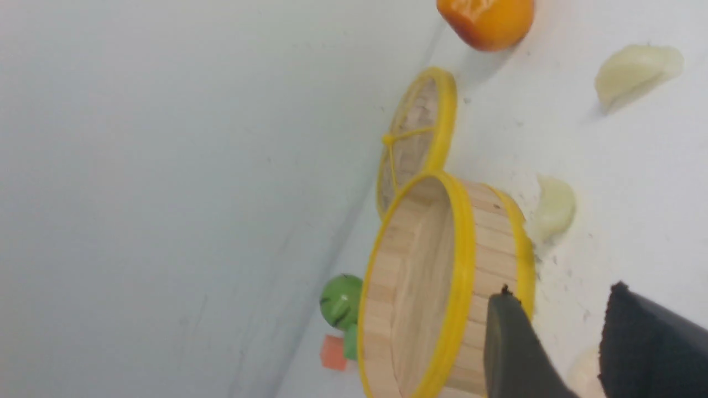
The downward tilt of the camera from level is 15°.
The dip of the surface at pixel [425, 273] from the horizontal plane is 1°.
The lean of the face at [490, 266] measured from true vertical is 1°.
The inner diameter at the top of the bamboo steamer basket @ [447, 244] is 21.9 cm.
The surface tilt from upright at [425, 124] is 76°.
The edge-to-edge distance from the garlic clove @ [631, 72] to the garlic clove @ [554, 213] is 5.6 cm.
